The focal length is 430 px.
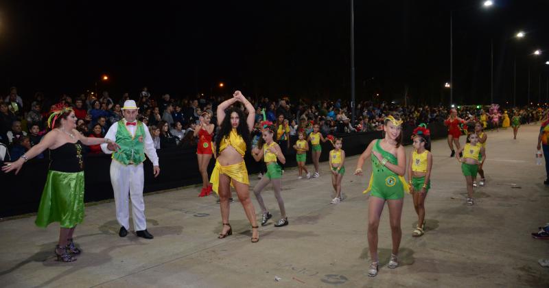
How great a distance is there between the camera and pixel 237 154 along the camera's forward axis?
6.21 m

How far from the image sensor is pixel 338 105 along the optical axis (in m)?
24.4

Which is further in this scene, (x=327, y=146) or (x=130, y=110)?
(x=327, y=146)

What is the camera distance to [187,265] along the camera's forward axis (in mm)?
5277

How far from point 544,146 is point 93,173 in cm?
1063

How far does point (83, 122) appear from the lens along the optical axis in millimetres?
11000

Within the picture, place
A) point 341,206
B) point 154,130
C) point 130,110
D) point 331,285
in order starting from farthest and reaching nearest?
1. point 154,130
2. point 341,206
3. point 130,110
4. point 331,285

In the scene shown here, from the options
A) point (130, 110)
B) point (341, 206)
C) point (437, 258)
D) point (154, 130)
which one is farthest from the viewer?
point (154, 130)

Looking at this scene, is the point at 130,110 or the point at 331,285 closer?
the point at 331,285

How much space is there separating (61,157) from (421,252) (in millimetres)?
4851

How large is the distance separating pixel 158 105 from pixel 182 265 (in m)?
14.0

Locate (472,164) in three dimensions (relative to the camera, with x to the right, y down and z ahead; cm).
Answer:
(392, 40, 845)

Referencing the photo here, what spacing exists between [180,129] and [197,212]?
18.8 feet

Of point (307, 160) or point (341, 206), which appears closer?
point (341, 206)

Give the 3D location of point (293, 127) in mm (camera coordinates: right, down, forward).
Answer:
(770, -658, 17391)

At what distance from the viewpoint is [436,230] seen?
6.71 m

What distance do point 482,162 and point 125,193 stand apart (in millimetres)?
7342

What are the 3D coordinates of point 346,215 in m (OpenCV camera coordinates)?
(1.30, 1.30, 7.75)

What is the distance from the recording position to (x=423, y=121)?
2625 cm

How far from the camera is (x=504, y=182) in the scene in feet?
36.1

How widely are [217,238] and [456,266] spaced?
130 inches

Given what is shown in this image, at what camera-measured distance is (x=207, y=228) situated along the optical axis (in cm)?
706

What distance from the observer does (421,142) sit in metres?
6.77
